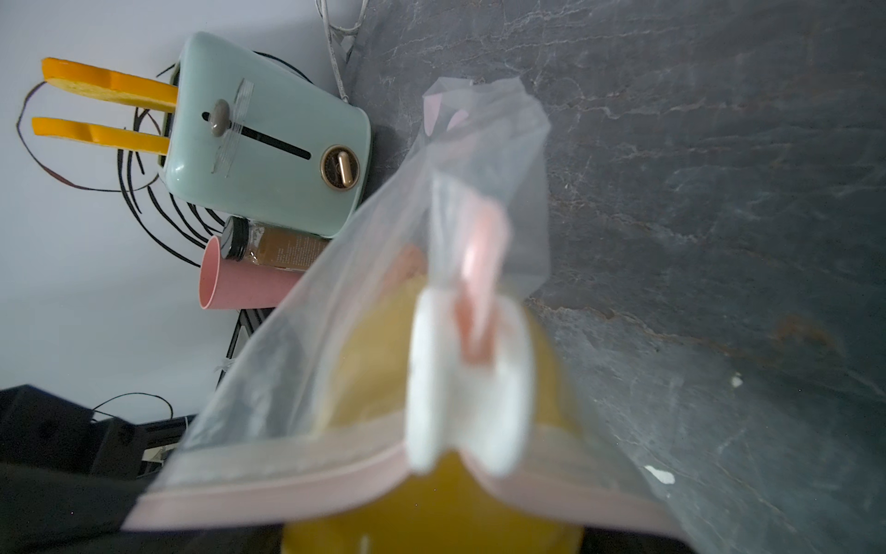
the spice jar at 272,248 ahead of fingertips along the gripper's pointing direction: 9.4 in.
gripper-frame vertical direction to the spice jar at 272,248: Down.
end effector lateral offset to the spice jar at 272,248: Left 6.8 in.
